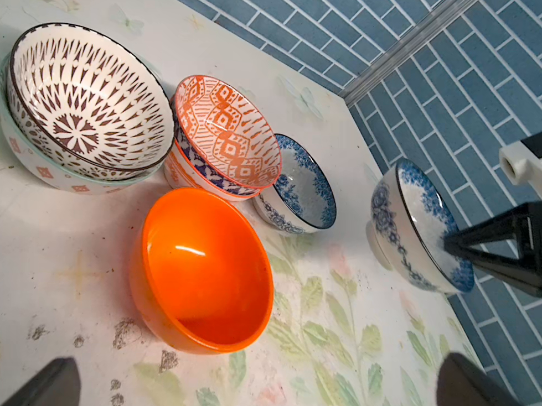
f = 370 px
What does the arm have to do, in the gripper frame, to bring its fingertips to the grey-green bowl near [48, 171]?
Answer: 5.0 inches left; 1.0 inches down; 5.4 inches forward
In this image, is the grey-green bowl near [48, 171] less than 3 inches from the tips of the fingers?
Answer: nope
